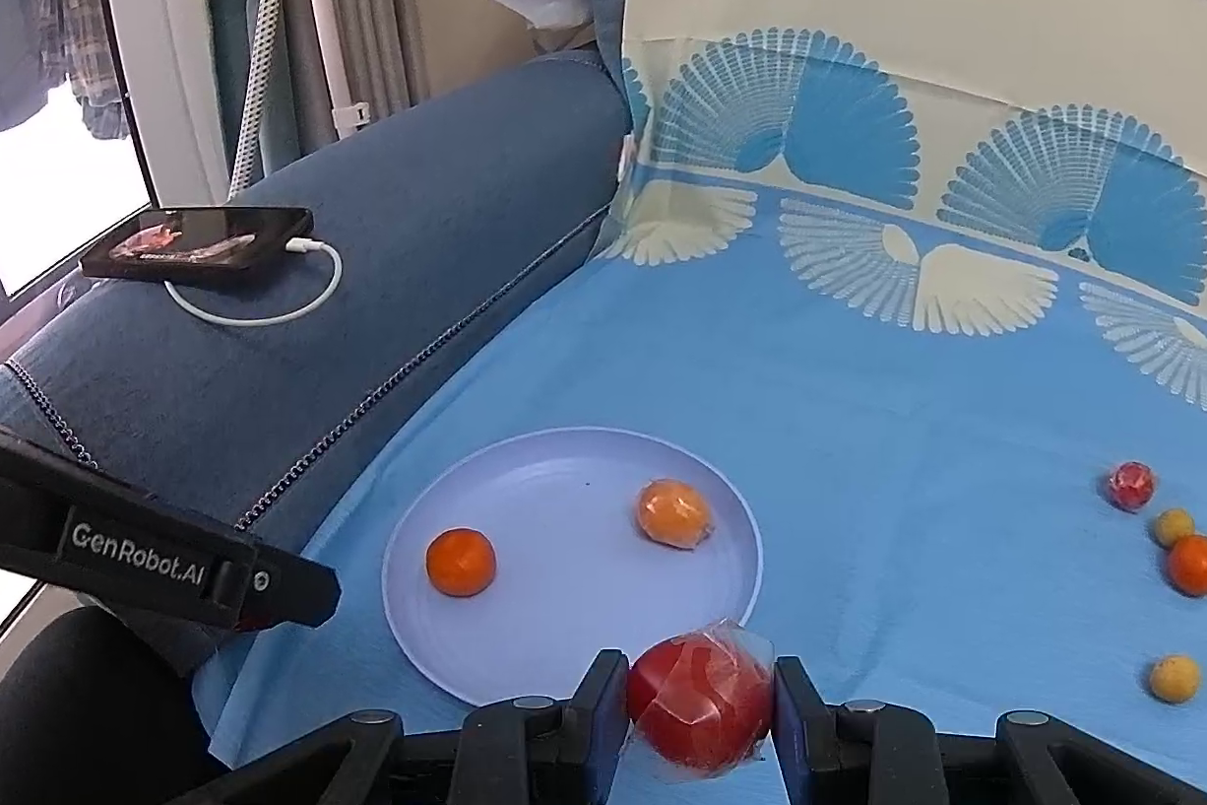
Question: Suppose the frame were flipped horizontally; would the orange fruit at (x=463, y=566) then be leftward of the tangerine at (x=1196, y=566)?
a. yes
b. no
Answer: b.

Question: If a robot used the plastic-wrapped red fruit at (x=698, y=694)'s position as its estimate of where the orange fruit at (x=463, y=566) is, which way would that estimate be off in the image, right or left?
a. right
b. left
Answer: a.

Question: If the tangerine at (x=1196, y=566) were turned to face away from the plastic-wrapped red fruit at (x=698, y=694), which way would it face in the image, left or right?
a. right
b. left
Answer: a.

